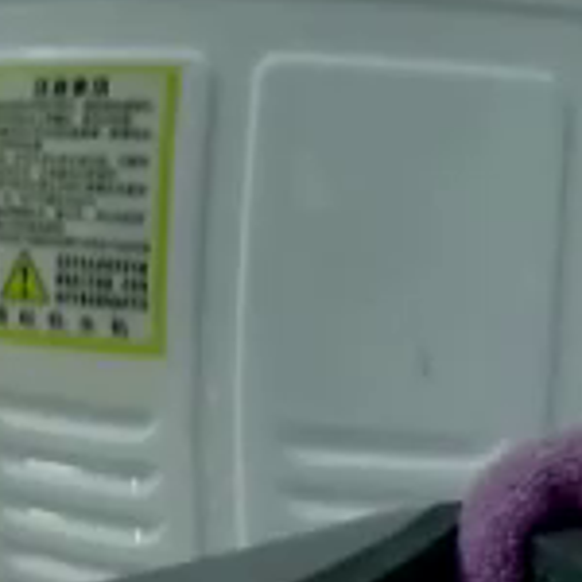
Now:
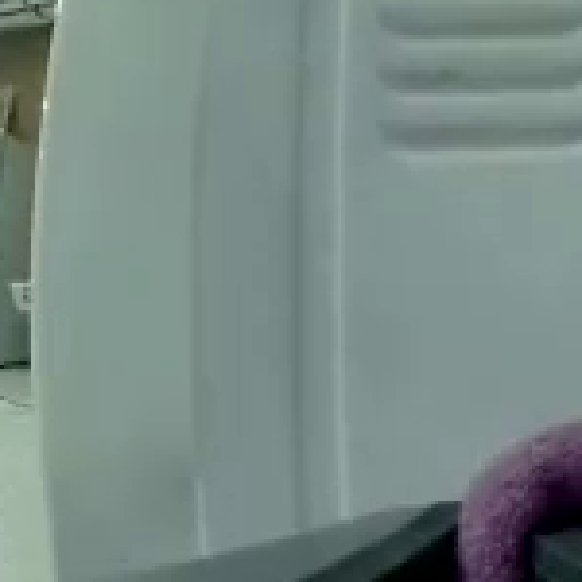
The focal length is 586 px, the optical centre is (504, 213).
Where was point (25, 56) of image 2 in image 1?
out of view
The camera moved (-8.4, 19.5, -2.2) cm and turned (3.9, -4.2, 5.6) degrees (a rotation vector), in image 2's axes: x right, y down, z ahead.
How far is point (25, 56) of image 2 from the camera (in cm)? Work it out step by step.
Same point in image 1: out of view, so can't triangulate
Estimated depth ≈ 341.5 cm
